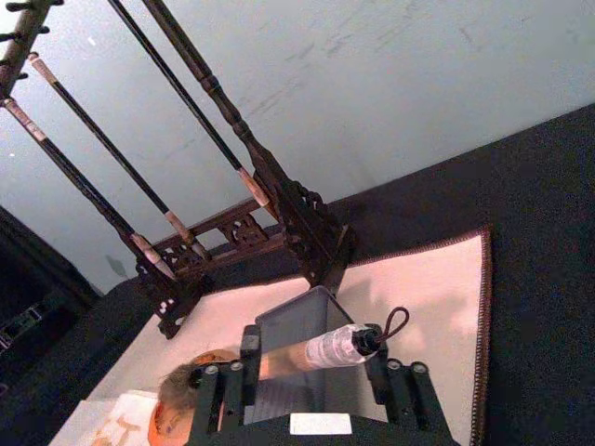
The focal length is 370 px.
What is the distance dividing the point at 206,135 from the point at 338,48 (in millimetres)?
237

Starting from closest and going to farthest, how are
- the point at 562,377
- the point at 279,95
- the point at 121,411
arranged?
the point at 562,377, the point at 121,411, the point at 279,95

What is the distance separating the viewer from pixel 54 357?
2.476 ft

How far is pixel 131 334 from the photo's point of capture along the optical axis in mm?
584

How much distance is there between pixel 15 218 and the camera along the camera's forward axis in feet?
3.187

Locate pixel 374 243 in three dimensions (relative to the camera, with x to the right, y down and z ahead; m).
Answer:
(0.079, 0.020, 0.366)

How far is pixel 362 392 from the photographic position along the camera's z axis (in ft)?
0.755

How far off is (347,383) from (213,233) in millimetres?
486

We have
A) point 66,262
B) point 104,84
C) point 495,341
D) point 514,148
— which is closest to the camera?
point 495,341

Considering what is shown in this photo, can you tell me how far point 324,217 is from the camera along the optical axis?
0.368m

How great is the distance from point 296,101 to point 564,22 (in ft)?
0.880

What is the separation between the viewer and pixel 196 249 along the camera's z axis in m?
0.410

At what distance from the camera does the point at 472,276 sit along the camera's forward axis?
0.826 ft

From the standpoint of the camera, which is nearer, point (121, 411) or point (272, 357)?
point (272, 357)

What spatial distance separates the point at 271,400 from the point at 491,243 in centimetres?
18.7

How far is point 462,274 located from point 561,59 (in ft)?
0.741

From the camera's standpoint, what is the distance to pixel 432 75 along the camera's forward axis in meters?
0.371

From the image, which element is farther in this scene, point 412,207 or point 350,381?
point 412,207

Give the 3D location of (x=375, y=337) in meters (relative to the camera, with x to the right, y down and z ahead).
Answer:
(0.031, 0.044, 0.140)

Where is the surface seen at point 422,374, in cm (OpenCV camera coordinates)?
(4.7, 5.6, 13.5)

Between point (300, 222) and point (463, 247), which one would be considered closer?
point (463, 247)

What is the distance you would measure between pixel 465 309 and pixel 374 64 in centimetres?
27.3

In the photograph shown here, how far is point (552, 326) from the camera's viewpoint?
0.195m
